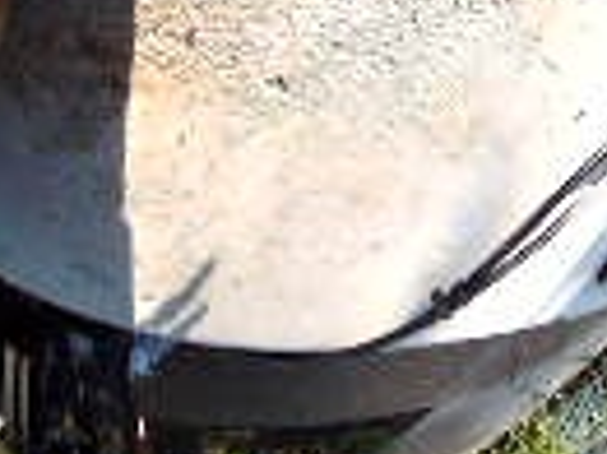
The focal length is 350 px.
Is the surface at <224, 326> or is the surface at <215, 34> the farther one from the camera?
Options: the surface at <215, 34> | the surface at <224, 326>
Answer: the surface at <224, 326>
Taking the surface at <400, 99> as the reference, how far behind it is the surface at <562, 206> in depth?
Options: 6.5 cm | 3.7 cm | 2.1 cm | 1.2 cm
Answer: 6.5 cm
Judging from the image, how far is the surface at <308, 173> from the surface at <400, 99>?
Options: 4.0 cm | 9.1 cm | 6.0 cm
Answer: 4.0 cm
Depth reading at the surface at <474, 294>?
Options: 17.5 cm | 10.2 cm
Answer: 17.5 cm
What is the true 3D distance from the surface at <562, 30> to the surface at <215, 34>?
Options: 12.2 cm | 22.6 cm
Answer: 12.2 cm
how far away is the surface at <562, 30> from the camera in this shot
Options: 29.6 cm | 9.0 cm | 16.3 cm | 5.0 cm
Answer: 9.0 cm
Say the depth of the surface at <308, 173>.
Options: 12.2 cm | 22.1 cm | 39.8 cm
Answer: 12.2 cm
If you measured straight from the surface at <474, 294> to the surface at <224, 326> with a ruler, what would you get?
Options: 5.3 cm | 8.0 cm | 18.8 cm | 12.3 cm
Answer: 12.3 cm
